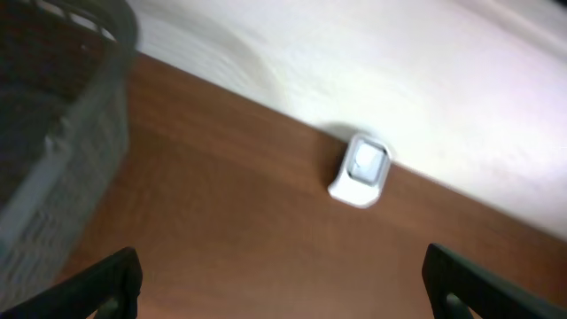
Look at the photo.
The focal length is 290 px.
Question: For this image, determine the depth of the spot at pixel (398,277). [m]
Answer: ~0.595 metres

Question: Length of the straight line joining the spot at pixel (308,190) and the spot at pixel (431,150), in m?
Answer: ~0.287 metres

Question: What distance separates the spot at pixel (293,108) from the camera, in m?
Answer: ~0.629 metres

Question: Estimate depth: the spot at pixel (431,150). [m]
Answer: ~0.629 metres

Question: How do the spot at pixel (352,199) and the spot at pixel (519,105) compare, which is closer to the camera?
Answer: the spot at pixel (519,105)

Question: Let me know the depth of the spot at pixel (308,190). [m]
Answer: ~0.606 metres

Question: The spot at pixel (267,114) is how far from the camera, in m?
Answer: ~0.641 metres

Question: How far is the spot at pixel (267,114) located from the spot at pixel (519,105), in m?
Answer: ~0.457 metres

